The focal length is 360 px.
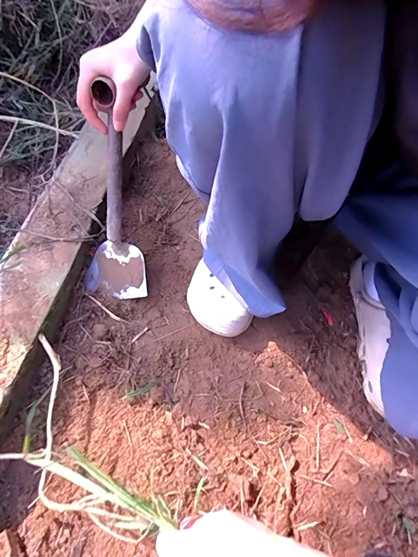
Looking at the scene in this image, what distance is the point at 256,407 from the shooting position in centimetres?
47.6

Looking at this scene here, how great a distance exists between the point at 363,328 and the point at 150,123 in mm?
544

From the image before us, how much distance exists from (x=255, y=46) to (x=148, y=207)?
1.528ft

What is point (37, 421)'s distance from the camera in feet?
1.429

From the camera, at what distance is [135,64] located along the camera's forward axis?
0.390m

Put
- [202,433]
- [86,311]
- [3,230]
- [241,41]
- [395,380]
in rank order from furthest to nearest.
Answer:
1. [3,230]
2. [86,311]
3. [202,433]
4. [395,380]
5. [241,41]

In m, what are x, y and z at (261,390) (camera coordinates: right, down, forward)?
(0.072, 0.152, 0.487)

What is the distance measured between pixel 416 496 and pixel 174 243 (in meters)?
0.471

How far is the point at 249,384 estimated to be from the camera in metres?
0.490

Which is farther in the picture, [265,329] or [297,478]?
[265,329]

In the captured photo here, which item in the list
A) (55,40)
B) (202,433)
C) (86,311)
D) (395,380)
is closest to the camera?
(395,380)

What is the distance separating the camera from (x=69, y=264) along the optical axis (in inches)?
18.84

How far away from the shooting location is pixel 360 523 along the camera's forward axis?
0.412 meters

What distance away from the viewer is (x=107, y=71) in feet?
1.298

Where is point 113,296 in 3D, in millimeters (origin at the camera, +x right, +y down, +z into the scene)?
(-137, 26, 513)

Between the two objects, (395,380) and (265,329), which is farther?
(265,329)

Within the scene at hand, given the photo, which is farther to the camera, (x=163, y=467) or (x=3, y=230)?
(x=3, y=230)

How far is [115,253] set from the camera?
510 mm

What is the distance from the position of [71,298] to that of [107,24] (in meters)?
0.633

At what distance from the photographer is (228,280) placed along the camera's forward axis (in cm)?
49.2

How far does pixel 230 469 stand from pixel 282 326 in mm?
208

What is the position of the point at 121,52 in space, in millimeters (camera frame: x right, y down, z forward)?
(-96, -248, 392)

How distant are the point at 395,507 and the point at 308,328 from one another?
0.784 feet
